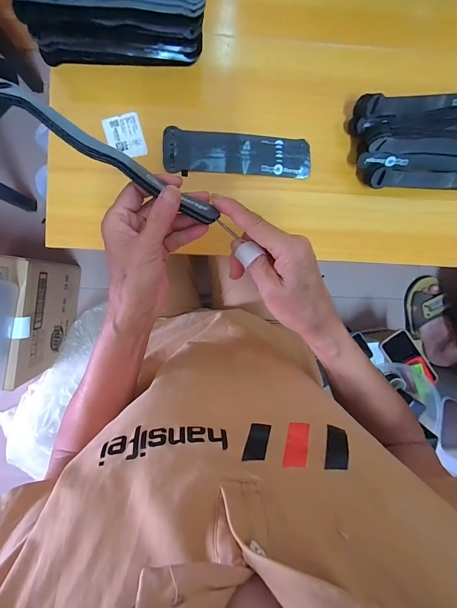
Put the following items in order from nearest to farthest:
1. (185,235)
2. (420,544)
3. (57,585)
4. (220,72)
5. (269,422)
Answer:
(57,585) → (420,544) → (269,422) → (185,235) → (220,72)

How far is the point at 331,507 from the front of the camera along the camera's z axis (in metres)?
0.187

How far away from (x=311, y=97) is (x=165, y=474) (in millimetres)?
518

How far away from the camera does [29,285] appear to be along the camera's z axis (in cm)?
59.5

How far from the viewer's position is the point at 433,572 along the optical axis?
6.58 inches

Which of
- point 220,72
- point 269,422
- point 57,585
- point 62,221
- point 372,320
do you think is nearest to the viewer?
point 57,585

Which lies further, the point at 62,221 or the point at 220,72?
the point at 220,72

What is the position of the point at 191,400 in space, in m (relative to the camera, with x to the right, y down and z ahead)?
(-0.034, 0.081, 0.254)

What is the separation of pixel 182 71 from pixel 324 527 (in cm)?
56.8

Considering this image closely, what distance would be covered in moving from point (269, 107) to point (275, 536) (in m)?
0.523

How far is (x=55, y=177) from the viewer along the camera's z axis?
377 mm

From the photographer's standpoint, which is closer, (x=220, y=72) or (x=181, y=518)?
(x=181, y=518)

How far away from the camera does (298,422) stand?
0.787 ft

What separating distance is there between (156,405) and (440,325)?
0.952 metres

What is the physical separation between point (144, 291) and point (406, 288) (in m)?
0.963

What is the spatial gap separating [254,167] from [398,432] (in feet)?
1.184

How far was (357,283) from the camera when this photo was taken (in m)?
0.984

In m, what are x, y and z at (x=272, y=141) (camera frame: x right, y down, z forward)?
(0.057, -0.226, 0.402)

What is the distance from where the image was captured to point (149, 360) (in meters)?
0.386

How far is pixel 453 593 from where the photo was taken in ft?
0.530

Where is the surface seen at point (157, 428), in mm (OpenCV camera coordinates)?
(-56, 94, 225)

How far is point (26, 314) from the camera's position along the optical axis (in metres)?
0.596
